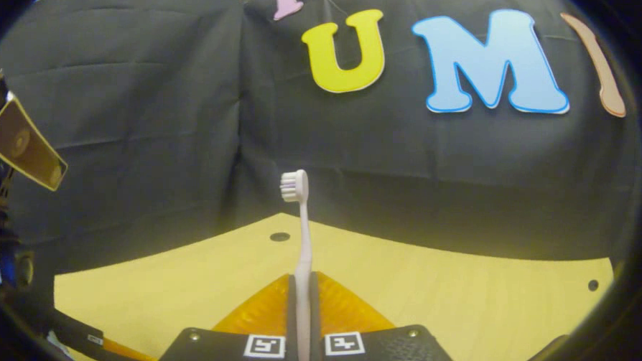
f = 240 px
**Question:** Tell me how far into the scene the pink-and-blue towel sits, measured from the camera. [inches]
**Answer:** I'd need a view that shows the pink-and-blue towel, and this one doesn't.

**Question:** Is point <239, 215> in front of the desktop near <452, 301>, as seen from the camera?
**Answer:** No

**Question:** Locate a toothbrush and estimate the distance from the camera (inches).
**Answer:** <306, 262>, 5.8 in

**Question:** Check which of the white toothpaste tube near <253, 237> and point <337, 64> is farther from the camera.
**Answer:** I can't see the white toothpaste tube here.

